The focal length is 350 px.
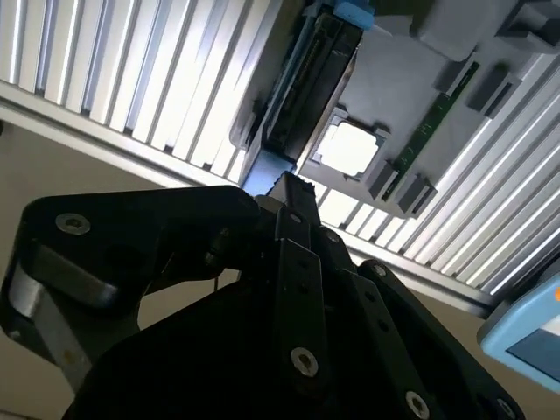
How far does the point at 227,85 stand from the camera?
0.303 m

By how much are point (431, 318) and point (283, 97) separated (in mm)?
117

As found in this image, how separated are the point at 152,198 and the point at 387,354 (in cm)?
7.0

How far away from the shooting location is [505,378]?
20.58 inches

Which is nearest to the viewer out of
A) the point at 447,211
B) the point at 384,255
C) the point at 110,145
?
the point at 110,145

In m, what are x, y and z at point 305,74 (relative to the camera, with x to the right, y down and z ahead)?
(0.012, -0.060, 0.156)

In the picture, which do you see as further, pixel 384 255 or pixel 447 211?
pixel 384 255

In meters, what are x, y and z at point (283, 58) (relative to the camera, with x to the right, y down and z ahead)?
(0.004, -0.124, 0.286)

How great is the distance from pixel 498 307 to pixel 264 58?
39.4 centimetres

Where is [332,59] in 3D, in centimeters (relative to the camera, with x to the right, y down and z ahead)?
(2.4, -6.5, 15.1)

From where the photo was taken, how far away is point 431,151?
32.6cm

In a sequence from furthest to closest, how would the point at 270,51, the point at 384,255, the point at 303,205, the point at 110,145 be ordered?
the point at 384,255
the point at 110,145
the point at 270,51
the point at 303,205

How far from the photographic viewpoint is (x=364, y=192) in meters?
0.347

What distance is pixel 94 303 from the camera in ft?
0.220

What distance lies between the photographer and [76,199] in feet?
0.267

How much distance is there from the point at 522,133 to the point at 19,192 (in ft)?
1.684

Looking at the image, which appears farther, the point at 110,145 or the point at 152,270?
the point at 110,145

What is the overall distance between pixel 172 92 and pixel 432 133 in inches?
8.97

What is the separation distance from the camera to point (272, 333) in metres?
0.068

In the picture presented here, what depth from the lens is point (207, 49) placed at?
0.948 feet

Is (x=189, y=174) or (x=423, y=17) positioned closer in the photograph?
(x=423, y=17)

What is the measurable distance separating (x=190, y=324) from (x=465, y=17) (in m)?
0.169

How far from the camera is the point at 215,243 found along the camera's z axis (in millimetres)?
103
